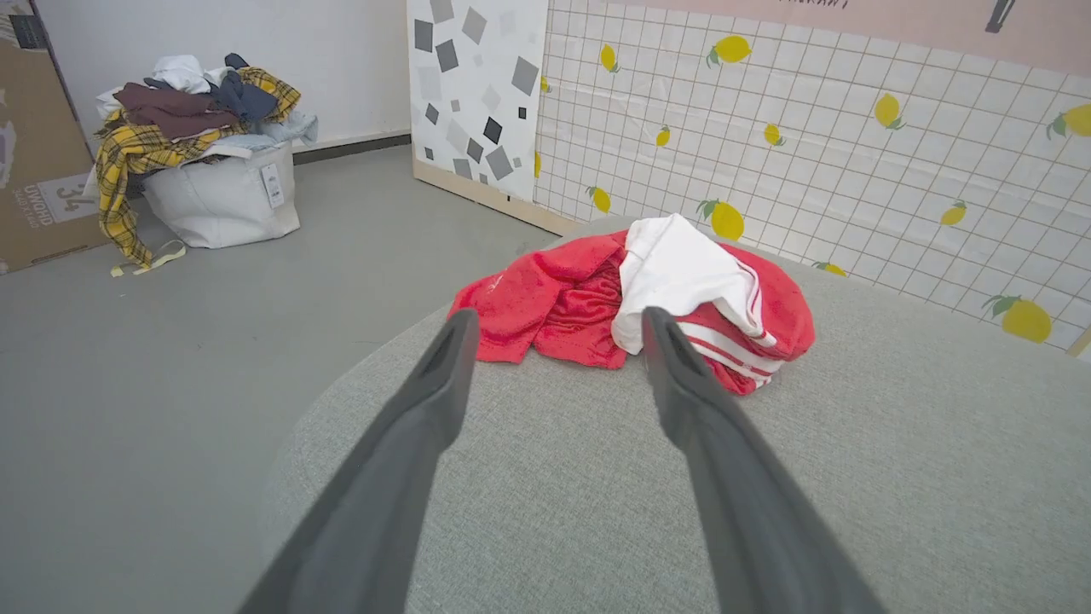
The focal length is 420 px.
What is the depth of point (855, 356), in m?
0.327
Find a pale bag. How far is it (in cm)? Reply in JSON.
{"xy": [222, 200], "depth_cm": 101.4}
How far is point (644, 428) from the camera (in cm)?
26.0
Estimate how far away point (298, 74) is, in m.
1.470
